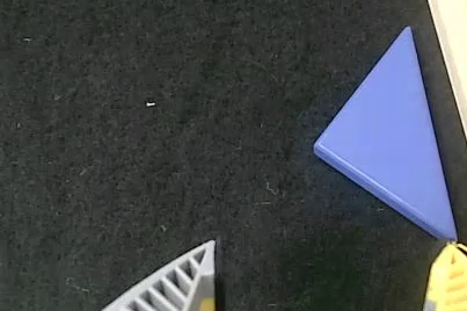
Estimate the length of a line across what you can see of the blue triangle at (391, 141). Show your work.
Physical size ~ 3.3 cm
Opposite edges: (319, 158), (435, 132)
Size in pixels = sqrt((435 - 319)**2 + (158 - 132)**2) = 119 px
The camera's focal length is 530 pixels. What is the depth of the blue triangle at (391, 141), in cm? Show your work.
Depth = focal length * physical size / size in pixels = 530 * 3.3 / 119 = 14.7 cm
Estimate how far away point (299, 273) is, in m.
0.15
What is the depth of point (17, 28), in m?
0.19
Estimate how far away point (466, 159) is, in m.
0.15
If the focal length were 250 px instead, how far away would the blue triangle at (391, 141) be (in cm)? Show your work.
Depth = focal length * physical size / size in pixels = 250 * 3.3 / 119 = 6.9 cm
